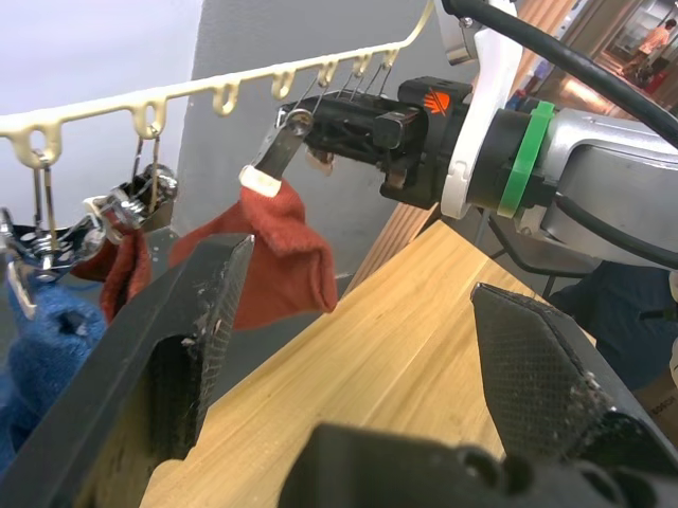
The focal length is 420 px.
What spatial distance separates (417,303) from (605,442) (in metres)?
0.430

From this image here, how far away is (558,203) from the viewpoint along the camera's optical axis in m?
0.176

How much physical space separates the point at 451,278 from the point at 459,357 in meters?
0.119

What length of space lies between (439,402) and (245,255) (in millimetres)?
349

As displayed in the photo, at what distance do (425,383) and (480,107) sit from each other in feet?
0.980

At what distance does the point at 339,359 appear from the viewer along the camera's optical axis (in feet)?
1.340

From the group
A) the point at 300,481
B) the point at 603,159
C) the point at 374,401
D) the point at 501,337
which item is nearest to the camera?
the point at 300,481

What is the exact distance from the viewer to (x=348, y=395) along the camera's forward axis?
380mm

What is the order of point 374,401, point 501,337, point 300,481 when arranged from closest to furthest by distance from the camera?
point 300,481 → point 501,337 → point 374,401

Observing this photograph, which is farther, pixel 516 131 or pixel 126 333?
pixel 516 131

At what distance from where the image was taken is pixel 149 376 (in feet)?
0.198

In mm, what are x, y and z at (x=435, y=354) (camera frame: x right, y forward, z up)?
(103, 436, -103)

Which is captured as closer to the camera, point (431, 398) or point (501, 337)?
point (501, 337)

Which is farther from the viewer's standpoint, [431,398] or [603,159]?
[431,398]

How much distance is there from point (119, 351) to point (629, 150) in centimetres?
18.7

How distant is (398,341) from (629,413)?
386 millimetres

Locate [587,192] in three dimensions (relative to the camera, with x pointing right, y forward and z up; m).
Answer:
(0.105, 0.174, 0.026)

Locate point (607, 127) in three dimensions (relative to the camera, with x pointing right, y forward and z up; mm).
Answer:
(109, 167, 51)

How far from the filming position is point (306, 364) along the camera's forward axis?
39.7 centimetres

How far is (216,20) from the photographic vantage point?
86.3 cm

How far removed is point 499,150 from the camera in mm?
177

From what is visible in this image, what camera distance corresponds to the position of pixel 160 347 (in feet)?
0.204

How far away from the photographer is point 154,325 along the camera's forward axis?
64mm
